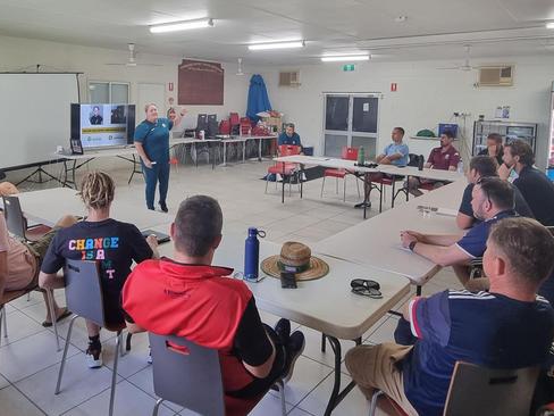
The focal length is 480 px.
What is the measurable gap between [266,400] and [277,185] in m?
6.47

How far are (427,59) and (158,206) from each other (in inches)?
277

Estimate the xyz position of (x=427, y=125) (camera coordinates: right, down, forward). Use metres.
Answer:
(3.39, -1.86, 10.95)

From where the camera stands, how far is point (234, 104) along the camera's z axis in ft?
42.5

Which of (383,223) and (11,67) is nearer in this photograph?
(383,223)

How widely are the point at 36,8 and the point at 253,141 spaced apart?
25.2 ft

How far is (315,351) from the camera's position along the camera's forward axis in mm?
2992

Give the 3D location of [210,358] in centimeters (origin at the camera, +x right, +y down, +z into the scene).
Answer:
(-21, 48, 152)

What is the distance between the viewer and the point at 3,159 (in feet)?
24.2

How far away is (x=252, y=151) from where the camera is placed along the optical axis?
12.8 m

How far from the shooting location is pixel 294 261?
7.54 feet

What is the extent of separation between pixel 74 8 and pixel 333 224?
409cm

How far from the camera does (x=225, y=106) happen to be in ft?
41.5

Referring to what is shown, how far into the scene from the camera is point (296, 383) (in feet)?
8.70

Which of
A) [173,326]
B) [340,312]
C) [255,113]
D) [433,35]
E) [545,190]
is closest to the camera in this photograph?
[173,326]

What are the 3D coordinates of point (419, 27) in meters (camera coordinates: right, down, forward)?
(1.91, -2.42, 6.52)

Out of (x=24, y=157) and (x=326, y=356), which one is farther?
(x=24, y=157)

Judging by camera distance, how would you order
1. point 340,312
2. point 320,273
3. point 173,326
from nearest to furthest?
point 173,326 < point 340,312 < point 320,273

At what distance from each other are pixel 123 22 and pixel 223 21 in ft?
4.58

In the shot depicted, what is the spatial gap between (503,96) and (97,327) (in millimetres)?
9626

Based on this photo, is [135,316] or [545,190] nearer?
[135,316]

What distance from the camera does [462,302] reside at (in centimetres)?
150

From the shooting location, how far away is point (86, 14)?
5.76m
